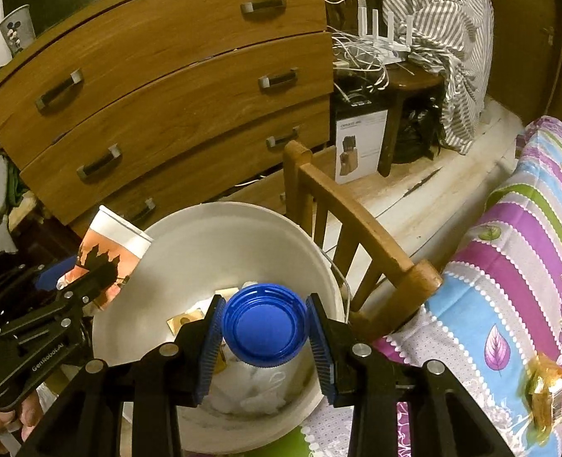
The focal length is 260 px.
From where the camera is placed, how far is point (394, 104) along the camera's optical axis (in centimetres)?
71.7

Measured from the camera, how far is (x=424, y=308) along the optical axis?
0.724 ft

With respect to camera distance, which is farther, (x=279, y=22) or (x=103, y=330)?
(x=279, y=22)

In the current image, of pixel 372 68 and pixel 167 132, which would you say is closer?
pixel 167 132

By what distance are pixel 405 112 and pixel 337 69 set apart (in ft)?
1.146

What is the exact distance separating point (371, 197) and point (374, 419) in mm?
916

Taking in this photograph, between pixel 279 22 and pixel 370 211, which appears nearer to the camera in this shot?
pixel 279 22

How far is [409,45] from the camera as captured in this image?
2.277 ft

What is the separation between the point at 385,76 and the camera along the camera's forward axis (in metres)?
0.650

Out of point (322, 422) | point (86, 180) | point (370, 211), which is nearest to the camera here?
point (322, 422)

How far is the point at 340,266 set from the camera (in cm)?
33.4

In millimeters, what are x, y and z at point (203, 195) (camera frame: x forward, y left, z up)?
(637, 198, 85)

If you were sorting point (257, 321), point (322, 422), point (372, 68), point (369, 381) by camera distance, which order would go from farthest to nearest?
point (372, 68) > point (322, 422) > point (257, 321) > point (369, 381)

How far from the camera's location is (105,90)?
32.7 cm

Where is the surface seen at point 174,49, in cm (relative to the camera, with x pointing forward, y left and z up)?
(35.0, 18.6, 32.9)

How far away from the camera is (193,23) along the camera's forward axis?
1.086 ft

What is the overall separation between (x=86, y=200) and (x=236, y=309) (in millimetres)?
518

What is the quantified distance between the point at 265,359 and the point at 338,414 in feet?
0.393

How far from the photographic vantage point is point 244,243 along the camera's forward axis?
0.977 ft

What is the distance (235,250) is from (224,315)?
0.672 ft

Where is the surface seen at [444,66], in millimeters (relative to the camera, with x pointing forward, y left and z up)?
(667, -619, 606)

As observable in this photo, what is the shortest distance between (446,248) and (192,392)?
0.917 meters

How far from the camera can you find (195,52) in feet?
1.243
